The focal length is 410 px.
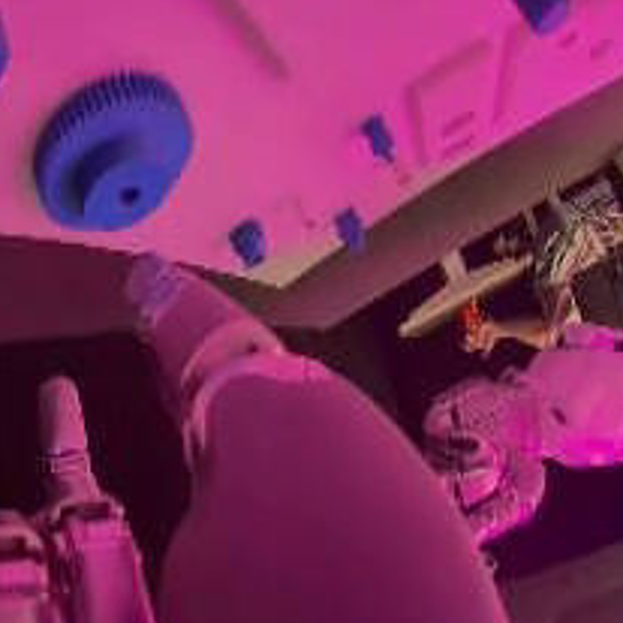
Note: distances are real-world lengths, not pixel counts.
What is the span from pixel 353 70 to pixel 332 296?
0.402m

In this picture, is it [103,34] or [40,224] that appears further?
[40,224]

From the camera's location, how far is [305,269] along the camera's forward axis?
413 millimetres

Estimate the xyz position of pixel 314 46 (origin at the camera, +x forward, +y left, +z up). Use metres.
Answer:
(0.160, -0.006, 0.084)

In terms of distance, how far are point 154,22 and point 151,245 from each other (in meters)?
0.124

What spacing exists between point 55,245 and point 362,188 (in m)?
0.217

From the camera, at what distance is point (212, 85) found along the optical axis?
0.150 metres

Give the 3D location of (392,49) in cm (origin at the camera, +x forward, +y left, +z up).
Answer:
(18.7, -4.2, 9.7)

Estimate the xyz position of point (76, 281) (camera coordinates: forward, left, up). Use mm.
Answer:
(199, 124, 19)

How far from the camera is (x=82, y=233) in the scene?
0.169m

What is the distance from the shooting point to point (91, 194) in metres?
0.120

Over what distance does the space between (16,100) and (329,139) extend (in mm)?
164

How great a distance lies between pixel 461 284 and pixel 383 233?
4.493 feet

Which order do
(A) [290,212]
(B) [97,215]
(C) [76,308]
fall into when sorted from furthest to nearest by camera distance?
(A) [290,212] > (C) [76,308] > (B) [97,215]

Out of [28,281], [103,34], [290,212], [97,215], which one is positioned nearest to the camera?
[103,34]

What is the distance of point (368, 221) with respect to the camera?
0.385 metres

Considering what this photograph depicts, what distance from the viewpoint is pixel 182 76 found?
0.136 m

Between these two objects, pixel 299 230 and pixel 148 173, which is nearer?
pixel 148 173

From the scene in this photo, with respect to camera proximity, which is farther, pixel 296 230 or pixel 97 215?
pixel 296 230

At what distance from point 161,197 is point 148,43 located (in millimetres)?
48

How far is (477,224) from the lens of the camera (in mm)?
624

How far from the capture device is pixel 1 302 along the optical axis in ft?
0.534

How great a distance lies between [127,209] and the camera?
141 mm
